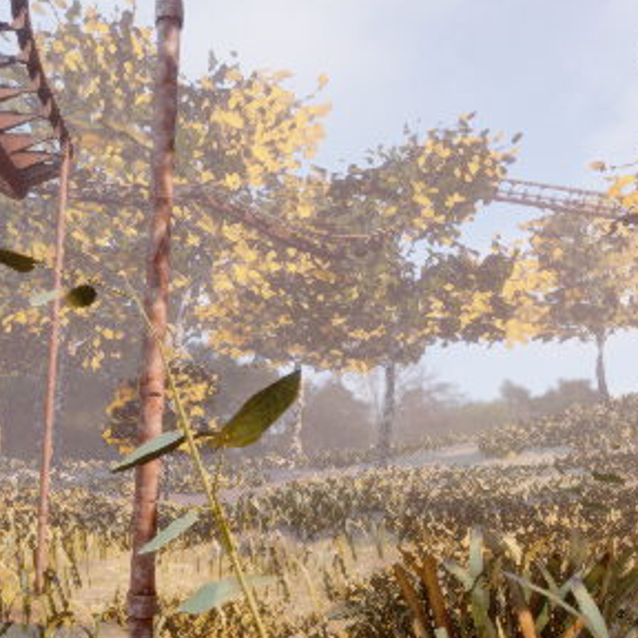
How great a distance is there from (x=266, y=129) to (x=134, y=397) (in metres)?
36.7

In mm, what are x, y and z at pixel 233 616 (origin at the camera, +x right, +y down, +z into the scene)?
(-1535, 5398, 12171)

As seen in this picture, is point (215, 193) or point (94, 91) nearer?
point (215, 193)

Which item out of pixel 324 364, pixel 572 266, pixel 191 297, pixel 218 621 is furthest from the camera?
pixel 324 364

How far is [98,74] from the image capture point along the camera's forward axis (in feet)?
199

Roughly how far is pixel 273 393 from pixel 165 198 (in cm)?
334

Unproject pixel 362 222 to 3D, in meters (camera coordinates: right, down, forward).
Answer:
(2.17, -5.65, 46.93)

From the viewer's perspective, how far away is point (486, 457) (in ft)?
141

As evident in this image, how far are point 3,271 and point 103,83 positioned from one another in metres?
18.6

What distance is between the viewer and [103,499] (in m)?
33.5

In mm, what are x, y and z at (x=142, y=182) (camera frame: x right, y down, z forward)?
(-14355, -10675, 57109)

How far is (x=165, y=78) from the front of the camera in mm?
4976

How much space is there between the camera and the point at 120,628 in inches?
401

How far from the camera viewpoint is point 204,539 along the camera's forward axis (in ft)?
60.8

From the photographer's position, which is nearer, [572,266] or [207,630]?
[207,630]

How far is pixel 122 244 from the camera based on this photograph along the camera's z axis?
172 ft

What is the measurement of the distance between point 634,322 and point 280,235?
24.1 metres

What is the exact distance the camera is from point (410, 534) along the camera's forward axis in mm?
16750

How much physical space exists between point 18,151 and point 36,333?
2628 inches

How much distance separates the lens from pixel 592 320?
51042 millimetres

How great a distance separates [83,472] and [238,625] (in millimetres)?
59265

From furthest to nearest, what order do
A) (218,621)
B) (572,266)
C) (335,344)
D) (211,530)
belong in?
(572,266) > (335,344) > (211,530) > (218,621)

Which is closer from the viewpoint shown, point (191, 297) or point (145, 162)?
point (145, 162)
